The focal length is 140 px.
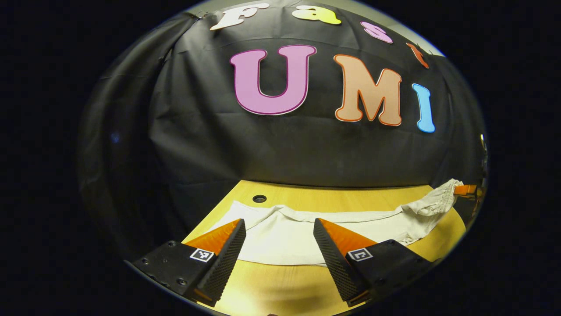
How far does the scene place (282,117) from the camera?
472 millimetres

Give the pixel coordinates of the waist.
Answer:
(441, 197)

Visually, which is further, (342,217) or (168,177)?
(168,177)

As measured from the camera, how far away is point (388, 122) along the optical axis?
1.324 feet

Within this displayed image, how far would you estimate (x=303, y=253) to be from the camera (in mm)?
270

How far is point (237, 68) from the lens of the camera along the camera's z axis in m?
0.40

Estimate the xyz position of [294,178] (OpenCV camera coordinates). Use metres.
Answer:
(0.059, 0.086, 0.580)

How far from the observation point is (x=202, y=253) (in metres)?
0.06

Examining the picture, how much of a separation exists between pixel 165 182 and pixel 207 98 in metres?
0.50

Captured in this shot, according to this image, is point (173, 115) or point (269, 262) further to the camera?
point (173, 115)

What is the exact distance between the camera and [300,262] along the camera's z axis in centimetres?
24.5

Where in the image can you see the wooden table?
[280, 287]

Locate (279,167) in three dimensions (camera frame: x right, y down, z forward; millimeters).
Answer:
(-1, 35, 568)

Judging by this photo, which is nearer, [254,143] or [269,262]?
[269,262]

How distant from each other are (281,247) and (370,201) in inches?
16.05

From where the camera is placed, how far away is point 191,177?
1.820 ft

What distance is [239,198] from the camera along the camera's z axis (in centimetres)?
51.5

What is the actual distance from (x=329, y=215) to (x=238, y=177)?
434 millimetres

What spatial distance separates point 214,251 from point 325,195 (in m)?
0.52
